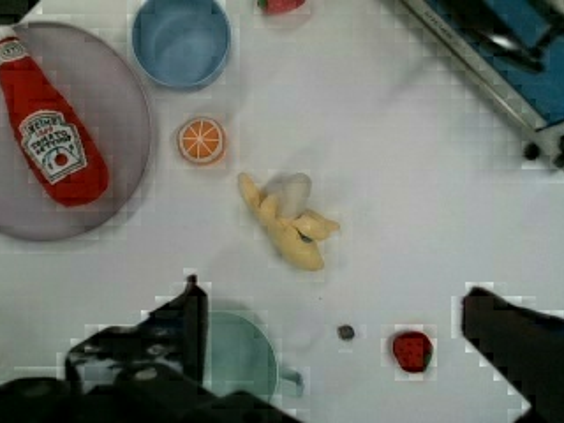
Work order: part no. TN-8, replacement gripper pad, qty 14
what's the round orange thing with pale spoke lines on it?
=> An orange slice, likely a toy
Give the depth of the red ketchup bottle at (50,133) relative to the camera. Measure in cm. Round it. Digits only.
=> 53
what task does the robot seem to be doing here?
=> Tabletop pick-and-place, apparently
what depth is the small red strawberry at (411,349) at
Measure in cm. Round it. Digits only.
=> 60
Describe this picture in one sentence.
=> A wrist-camera view looks down on a white table with a Heinz ketchup bottle on a grey plate, a blue bowl, a light teal cup, a yellow ginger-like piece and small red and orange fruit items, with dark gripper fingers at the bottom.
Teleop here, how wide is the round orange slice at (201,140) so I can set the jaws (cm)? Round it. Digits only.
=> 5
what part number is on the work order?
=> The part number is TN-8.
